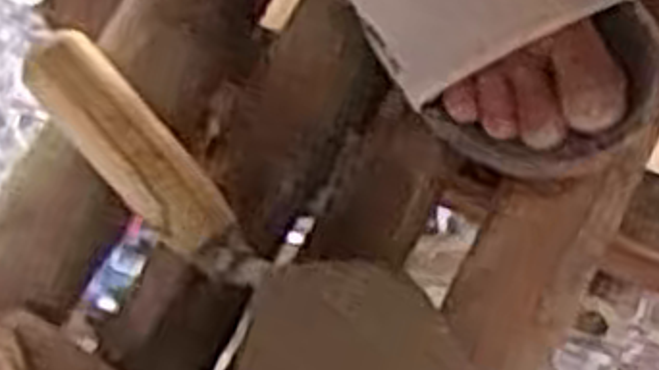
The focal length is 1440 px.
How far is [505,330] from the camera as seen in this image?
0.600 meters

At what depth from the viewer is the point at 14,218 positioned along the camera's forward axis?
2.052 feet

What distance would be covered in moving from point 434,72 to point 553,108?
0.054 metres

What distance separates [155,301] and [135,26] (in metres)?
0.128

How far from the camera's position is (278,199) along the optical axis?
63.4 cm

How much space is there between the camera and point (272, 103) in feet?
2.139

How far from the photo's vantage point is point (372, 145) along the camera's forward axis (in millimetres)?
649

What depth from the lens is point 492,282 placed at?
610 mm

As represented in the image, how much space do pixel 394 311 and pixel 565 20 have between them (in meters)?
0.151

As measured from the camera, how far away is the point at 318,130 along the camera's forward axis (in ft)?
2.130

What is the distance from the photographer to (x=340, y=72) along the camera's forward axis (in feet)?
2.155

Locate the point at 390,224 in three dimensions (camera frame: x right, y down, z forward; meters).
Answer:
(0.027, 0.018, 0.640)

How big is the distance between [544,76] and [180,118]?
6.65 inches

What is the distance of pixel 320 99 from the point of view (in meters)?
0.652

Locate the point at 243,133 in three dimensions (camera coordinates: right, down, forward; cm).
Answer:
(-3.8, -2.3, 64.9)

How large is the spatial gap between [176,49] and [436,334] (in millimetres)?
185

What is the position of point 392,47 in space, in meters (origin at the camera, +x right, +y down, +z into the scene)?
(0.027, -0.060, 0.627)

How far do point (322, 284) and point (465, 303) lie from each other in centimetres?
6.6
